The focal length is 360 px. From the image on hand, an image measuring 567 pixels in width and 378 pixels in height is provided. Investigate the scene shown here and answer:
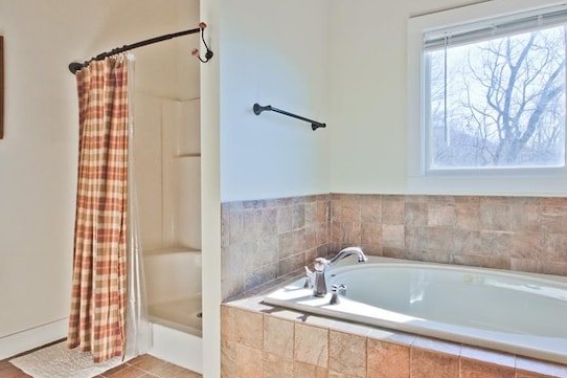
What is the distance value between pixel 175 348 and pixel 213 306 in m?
0.68

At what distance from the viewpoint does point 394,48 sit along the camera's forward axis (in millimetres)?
2339

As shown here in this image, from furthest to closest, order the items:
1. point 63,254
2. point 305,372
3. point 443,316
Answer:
1. point 63,254
2. point 443,316
3. point 305,372

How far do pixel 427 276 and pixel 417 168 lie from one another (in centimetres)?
68

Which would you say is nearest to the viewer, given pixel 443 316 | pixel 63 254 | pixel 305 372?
pixel 305 372

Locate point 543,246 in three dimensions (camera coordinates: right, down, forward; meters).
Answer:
(1.46, 0.32, 1.93)

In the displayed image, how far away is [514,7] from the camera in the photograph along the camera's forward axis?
1.97m

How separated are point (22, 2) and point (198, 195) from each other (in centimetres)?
161

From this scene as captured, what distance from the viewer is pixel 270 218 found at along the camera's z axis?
1949 mm

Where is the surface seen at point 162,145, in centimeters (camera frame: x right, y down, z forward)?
(-95, -35, 289)

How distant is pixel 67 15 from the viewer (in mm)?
2510

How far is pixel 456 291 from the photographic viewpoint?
6.66ft

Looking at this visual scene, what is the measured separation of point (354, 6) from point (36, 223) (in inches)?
102

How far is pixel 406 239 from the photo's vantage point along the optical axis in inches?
91.9

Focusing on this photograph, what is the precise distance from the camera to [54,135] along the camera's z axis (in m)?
2.50

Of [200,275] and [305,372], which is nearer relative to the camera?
[305,372]

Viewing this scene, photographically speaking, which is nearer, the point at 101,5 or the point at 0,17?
the point at 0,17

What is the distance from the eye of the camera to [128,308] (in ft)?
6.82

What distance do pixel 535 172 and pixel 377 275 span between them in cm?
108

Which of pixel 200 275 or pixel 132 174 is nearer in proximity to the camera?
pixel 132 174

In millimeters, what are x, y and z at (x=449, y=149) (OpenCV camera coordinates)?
(1055, -253, 2211)

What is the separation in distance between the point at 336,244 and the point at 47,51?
92.1 inches

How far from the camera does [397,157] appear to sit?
2.34 meters
